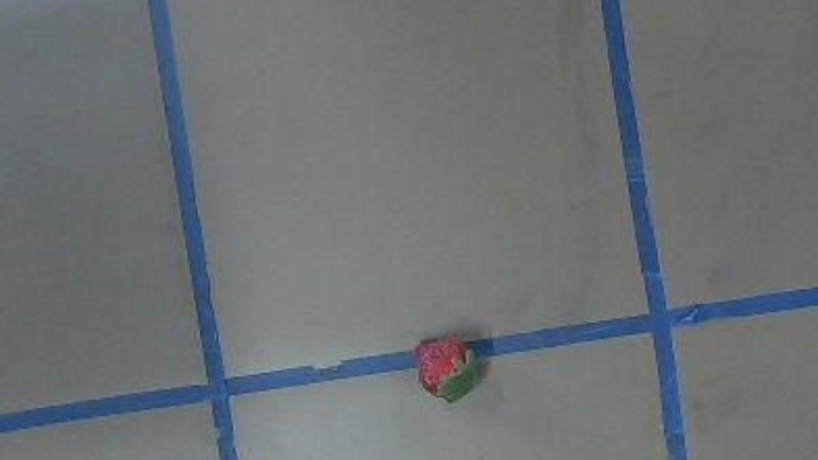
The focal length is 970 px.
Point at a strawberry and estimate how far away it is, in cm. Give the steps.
Pixel: (450, 367)
Opposite edges: (419, 370), (481, 370)
Size in pixels = 481 - 419 = 62 px
Actual size ≈ 3.3 cm
Distance from the camera = focal length · actual size / size in pixels = 970 · 3.3 / 62 = 51.6 cm
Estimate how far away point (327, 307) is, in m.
0.527
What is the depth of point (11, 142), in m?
0.530
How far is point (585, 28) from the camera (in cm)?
51.5
